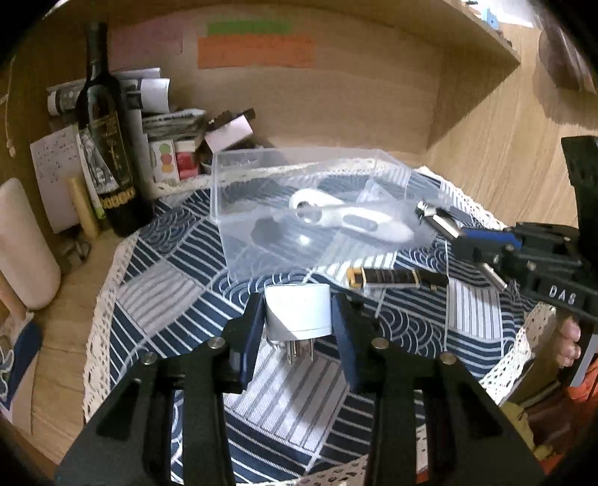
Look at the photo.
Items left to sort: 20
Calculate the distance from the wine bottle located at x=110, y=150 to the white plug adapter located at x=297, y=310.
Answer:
My estimate is 259 millimetres.
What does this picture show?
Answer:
A black gripper holds a small white object with metal prongs above a table with a patterned cloth, a clear plastic box and a dark bottle, while a second gripper is visible on the right.
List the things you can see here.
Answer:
Two grippers, white pronged object, clear plastic box, battery, dark bottle, papers, patterned cloth, part of a hand
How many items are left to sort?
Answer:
20 items
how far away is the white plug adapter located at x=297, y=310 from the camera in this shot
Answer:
About 115 millimetres from the camera.
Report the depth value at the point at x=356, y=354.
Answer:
The point at x=356, y=354 sits about 76 millimetres away.
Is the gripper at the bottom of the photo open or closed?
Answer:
Closed around an object
